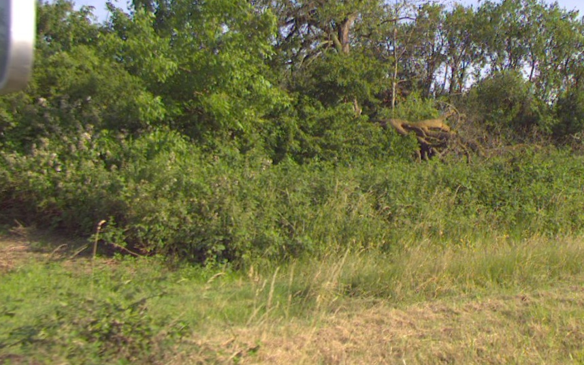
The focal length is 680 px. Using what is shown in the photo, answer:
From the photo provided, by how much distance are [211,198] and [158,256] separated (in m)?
1.37

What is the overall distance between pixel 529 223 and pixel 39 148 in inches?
396

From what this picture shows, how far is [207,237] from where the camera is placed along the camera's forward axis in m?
10.4

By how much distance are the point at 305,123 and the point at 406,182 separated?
19.9 feet

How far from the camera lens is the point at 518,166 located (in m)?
15.7

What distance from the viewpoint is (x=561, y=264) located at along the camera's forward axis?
32.8ft

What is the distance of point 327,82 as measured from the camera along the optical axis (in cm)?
2001

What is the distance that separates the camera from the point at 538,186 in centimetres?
1433

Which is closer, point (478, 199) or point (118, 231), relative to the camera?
point (118, 231)

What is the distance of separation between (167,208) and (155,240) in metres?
0.58

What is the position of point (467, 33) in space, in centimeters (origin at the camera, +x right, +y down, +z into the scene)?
(912, -741, 3413)

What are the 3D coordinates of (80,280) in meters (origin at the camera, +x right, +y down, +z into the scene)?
(-2.69, 1.20, 8.97)

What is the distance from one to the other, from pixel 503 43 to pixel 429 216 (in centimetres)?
2193

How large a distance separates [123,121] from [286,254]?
299 inches

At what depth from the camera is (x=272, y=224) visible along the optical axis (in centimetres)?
1048

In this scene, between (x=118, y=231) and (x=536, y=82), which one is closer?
(x=118, y=231)

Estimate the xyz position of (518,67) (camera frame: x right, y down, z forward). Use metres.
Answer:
(11.50, -5.62, 33.33)

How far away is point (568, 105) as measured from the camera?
2938cm

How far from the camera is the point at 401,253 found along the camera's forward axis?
9.01m

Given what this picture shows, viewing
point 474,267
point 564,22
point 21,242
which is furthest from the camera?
point 564,22

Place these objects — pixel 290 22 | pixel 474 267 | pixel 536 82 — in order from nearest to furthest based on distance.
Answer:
pixel 474 267 < pixel 290 22 < pixel 536 82

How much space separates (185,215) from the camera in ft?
35.1

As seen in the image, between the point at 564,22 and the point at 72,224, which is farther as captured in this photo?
the point at 564,22
